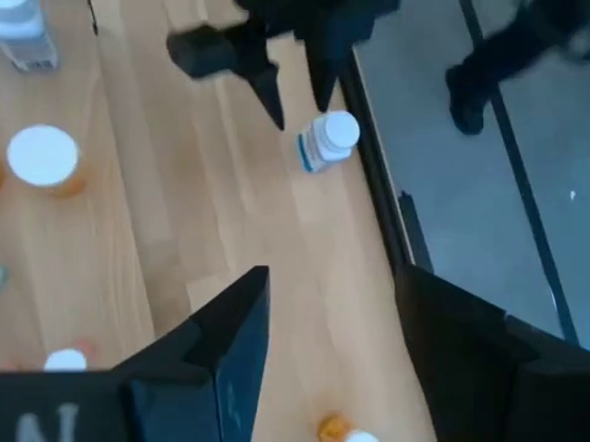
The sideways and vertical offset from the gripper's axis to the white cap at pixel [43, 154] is 19.2 cm left and 0.0 cm up.
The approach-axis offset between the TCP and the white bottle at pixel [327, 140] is 30.8 cm.
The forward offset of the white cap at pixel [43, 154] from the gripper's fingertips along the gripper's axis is 18.9 cm.
